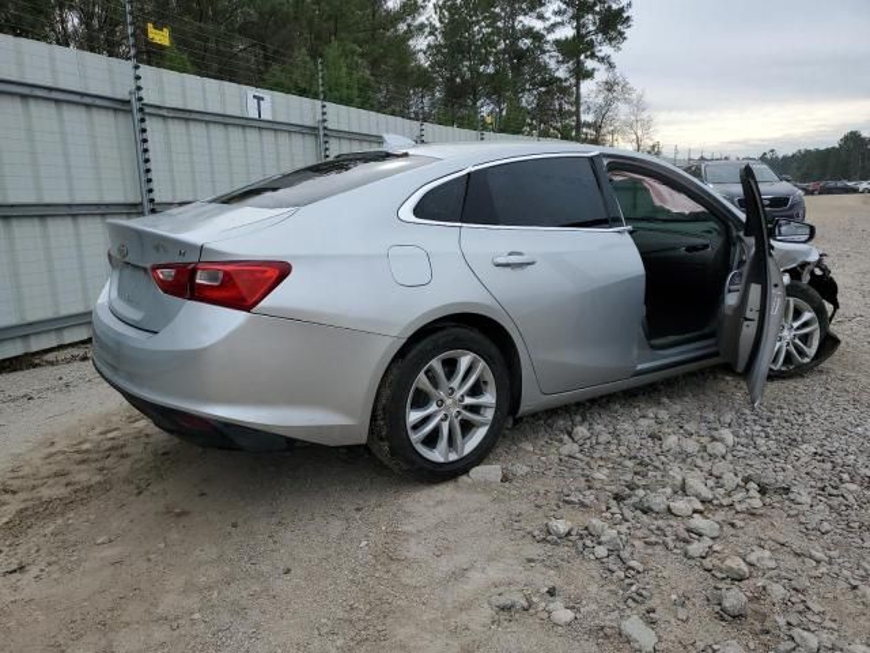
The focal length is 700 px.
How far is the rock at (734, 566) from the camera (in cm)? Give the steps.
Endpoints: (719, 567), (749, 567)
Actual span ≈ 10.6 cm
Apparent span = 749 - 719 = 30 px
Depth = focal length × actual span / apparent span = 700 × 10.6 / 30 = 247.3 cm
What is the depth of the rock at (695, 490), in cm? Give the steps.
Endpoints: (682, 483), (712, 495)
Actual span ≈ 14.4 cm
Apparent span = √((712 - 682)² + (495 - 483)²) = 32 px
Depth = focal length × actual span / apparent span = 700 × 14.4 / 32 = 315.0 cm
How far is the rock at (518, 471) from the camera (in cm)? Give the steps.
Endpoints: (503, 473), (530, 468)
Actual span ≈ 13.5 cm
Apparent span = √((530 - 503)² + (473 - 468)²) = 27 px
Depth = focal length × actual span / apparent span = 700 × 13.5 / 27 = 350.0 cm
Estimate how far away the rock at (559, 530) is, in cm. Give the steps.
Endpoints: (547, 528), (572, 528)
Actual span ≈ 9.9 cm
Apparent span = 572 - 547 = 25 px
Depth = focal length × actual span / apparent span = 700 × 9.9 / 25 = 277.2 cm
